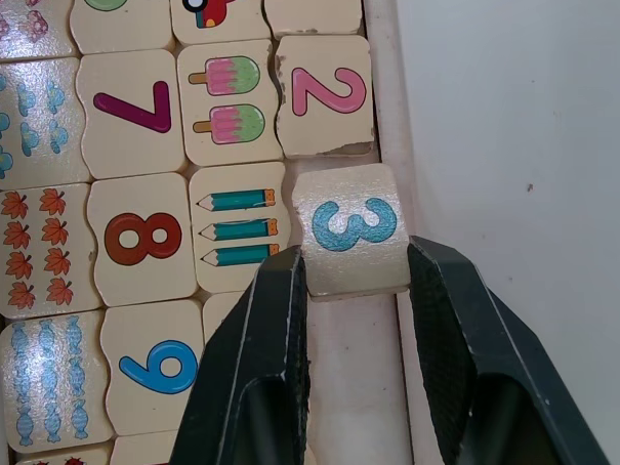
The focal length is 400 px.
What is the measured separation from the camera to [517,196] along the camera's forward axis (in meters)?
0.118

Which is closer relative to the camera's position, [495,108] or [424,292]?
[424,292]

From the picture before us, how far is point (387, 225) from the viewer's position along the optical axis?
9.7 cm

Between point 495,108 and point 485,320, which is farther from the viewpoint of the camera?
point 495,108

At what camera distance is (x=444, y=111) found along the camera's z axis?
0.117m

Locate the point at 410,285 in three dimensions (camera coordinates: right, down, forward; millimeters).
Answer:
(24, 13, 94)

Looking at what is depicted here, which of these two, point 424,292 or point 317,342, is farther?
point 317,342

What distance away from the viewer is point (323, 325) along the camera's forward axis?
115 mm

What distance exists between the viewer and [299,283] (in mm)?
82

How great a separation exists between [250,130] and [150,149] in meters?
0.029

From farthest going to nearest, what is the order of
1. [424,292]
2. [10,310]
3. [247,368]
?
[10,310] > [424,292] > [247,368]

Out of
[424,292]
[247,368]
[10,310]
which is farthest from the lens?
[10,310]

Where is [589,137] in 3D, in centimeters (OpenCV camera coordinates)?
(8.5, -2.9, 11.8)

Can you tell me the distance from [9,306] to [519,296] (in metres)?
0.146

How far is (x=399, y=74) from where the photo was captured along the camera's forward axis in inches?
4.59

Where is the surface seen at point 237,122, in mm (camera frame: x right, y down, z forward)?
(-21, -31, 113)

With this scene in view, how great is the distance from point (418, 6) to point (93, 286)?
12.4 cm

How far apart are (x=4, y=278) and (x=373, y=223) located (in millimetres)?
103

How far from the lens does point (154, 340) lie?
11.2 centimetres

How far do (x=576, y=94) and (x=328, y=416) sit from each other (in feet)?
0.398

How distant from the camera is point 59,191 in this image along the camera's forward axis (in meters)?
0.112

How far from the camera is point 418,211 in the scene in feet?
0.381

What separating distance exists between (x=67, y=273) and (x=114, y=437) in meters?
0.048
